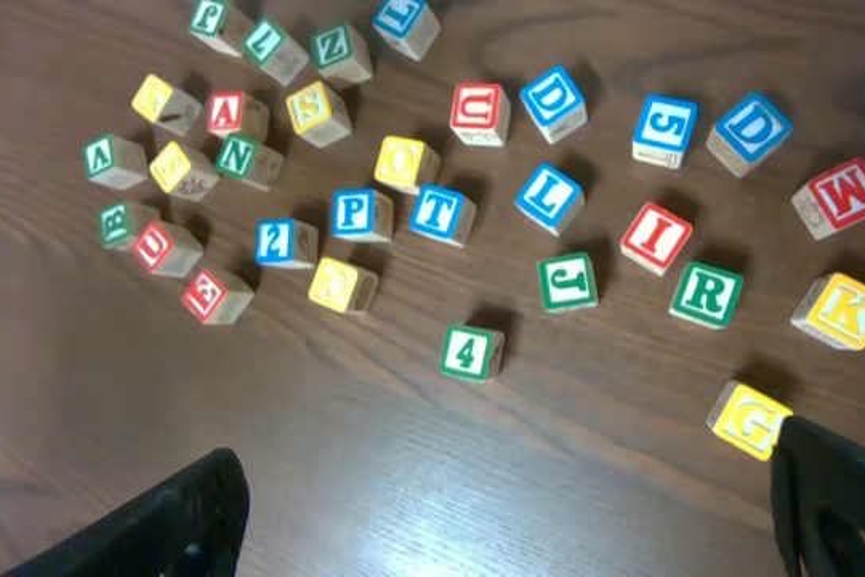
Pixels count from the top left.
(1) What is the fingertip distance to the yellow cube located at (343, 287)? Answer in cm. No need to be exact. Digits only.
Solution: 27
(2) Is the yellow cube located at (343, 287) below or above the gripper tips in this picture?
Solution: above
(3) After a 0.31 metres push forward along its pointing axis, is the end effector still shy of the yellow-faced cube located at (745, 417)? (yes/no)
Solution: no
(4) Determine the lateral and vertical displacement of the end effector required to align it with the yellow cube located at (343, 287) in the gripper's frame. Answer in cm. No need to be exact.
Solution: 10 left, 7 down
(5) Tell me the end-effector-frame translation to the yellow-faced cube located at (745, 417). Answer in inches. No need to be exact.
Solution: 5 right, 4 down, 6 forward
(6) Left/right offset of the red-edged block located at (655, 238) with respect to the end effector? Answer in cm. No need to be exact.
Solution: 9 right
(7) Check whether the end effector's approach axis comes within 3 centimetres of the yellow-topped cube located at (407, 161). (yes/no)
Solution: no
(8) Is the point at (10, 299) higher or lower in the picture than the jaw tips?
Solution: higher
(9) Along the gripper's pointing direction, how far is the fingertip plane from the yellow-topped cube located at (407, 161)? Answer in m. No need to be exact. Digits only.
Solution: 0.27
